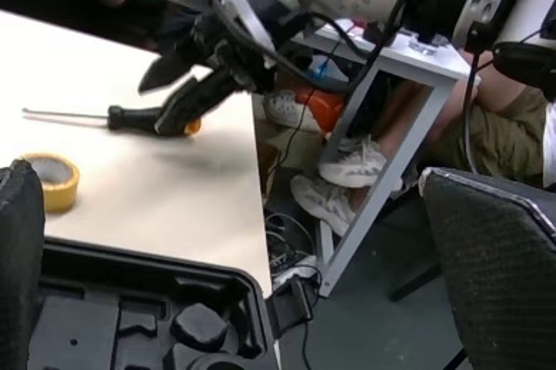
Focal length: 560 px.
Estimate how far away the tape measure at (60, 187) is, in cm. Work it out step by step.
Real span ≈ 4.1 cm
Opposite edges: (44, 153), (70, 207)
Apparent span = √((70 - 44)² + (207 - 153)²) = 60 px
Distance from the camera = focal length · real span / apparent span = 560 · 4.1 / 60 = 38.3 cm
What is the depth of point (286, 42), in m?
0.459
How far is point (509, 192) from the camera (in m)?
0.077
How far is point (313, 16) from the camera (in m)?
0.451
